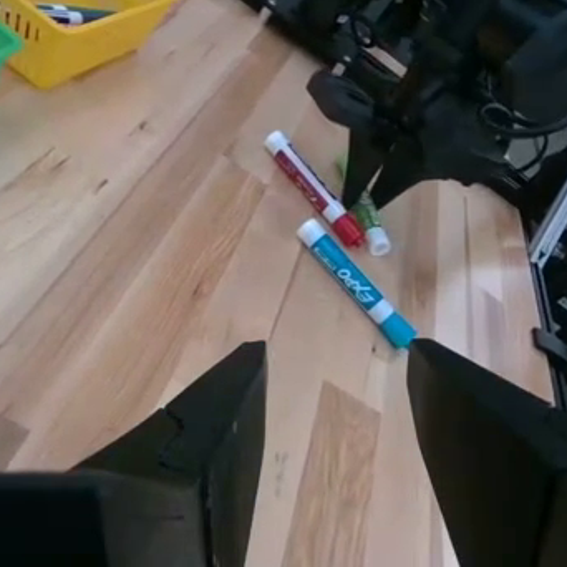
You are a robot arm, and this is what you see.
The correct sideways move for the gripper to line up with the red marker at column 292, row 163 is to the left.
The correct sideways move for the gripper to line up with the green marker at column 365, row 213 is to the right.
